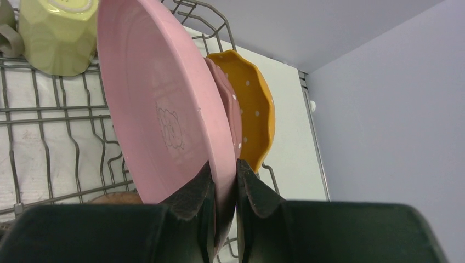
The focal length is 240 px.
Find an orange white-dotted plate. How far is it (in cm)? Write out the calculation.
Location: (252, 109)
Opposite edges: (231, 50), (265, 157)
Apparent size = √((265 - 231)² + (157 - 50)²) = 112 px
Real size ≈ 15.1 cm
Depth = focal length · real size / apparent size = 240 · 15.1 / 112 = 32.4 cm
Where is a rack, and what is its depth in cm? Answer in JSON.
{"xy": [55, 118], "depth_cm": 30.6}
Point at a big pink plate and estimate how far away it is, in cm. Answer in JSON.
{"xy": [164, 98], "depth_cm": 18.6}
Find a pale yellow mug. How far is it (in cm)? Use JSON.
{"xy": [55, 33], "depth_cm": 25.2}
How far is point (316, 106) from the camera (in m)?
0.764
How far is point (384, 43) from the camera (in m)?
0.621
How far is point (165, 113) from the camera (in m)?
0.194
